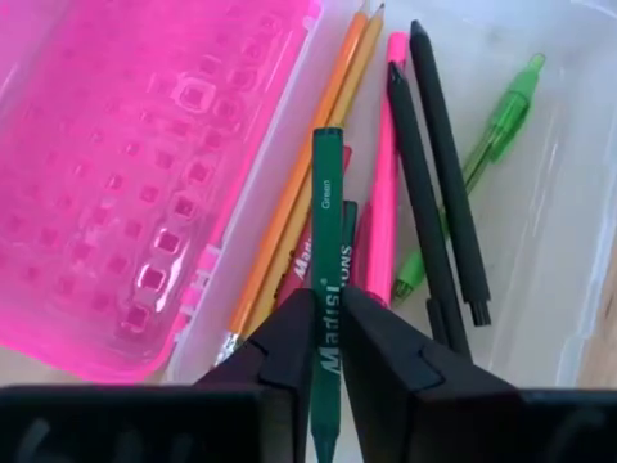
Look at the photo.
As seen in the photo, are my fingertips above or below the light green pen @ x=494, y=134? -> In the photo, the fingertips are below the light green pen @ x=494, y=134.
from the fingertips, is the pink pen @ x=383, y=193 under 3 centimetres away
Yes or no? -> no
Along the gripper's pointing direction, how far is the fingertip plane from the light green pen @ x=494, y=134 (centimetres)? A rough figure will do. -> 10 centimetres from the fingertips.
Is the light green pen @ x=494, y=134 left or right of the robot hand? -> Right for the light green pen @ x=494, y=134.
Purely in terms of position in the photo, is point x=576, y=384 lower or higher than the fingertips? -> Point x=576, y=384 is lower in the photo.
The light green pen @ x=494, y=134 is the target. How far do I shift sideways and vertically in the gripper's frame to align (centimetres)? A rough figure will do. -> Go 8 centimetres right and 3 centimetres up.
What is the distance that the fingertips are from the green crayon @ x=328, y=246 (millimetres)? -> roughly 18 millimetres
